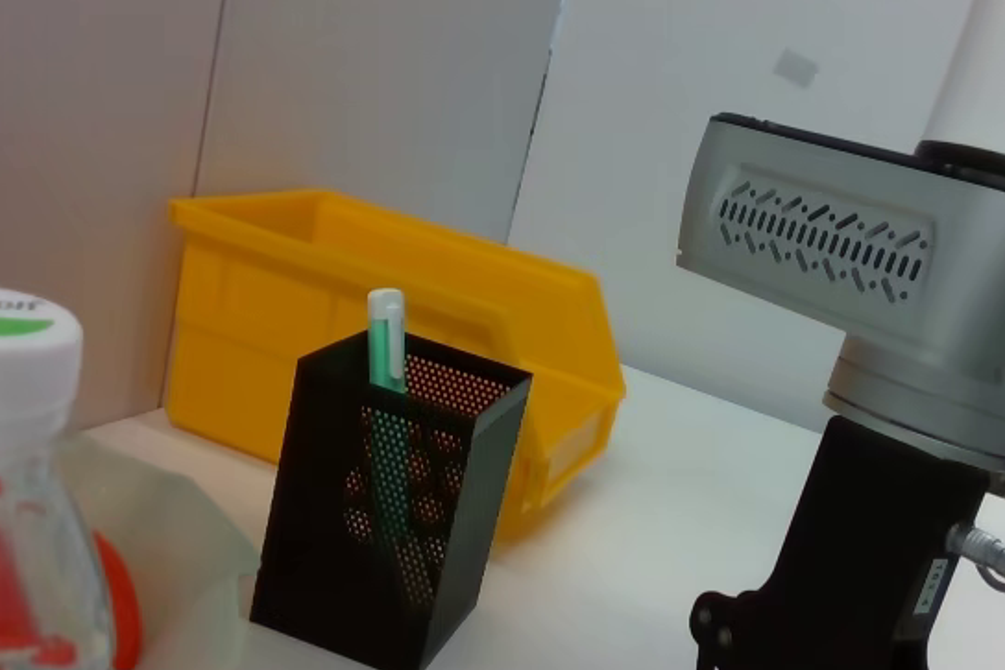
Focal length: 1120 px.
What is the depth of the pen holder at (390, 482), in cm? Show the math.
True size: about 13.1 cm
Opposite edges: (347, 656), (422, 340)
Size in the image = sqrt((422 - 347)^2 + (656 - 340)^2) = 325 px
Distance = focal length * true size / size in the image = 1120 * 13.1 / 325 = 45.1 cm
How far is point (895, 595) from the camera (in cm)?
29.4
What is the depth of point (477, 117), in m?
0.856
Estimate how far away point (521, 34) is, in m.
0.878
